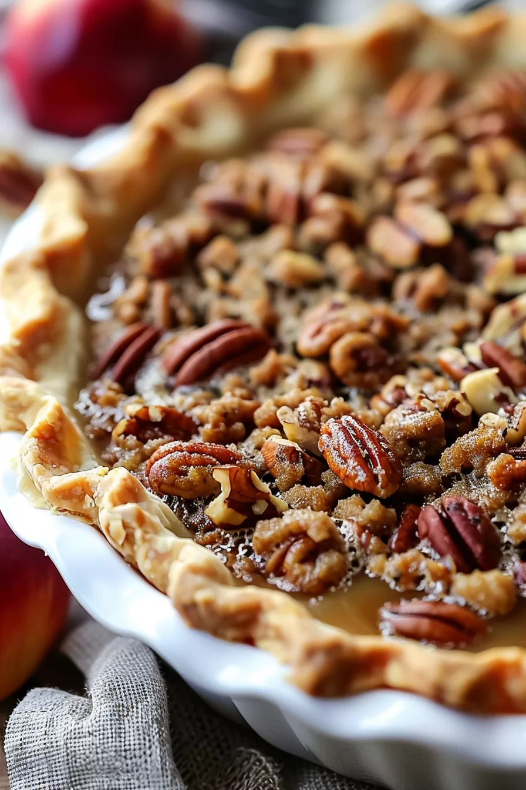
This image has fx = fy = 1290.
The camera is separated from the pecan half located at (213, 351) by 37.4 cm.
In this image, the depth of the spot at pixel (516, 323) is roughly 38.5 cm.
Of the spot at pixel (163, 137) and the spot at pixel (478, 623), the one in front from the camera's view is the spot at pixel (478, 623).
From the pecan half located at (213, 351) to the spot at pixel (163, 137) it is 11.7 cm.
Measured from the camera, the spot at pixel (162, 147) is 45.8 cm away.
